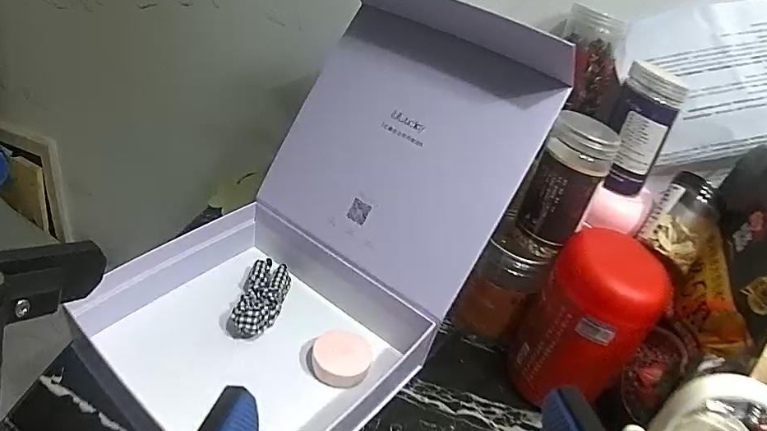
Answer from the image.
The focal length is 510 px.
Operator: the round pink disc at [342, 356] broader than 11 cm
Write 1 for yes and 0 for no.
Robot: 0
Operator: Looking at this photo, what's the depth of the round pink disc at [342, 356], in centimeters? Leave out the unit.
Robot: 41.2
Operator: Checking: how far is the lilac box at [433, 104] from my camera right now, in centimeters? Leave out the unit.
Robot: 42.1
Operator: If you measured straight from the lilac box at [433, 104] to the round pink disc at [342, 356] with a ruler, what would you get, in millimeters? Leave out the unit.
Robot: 227
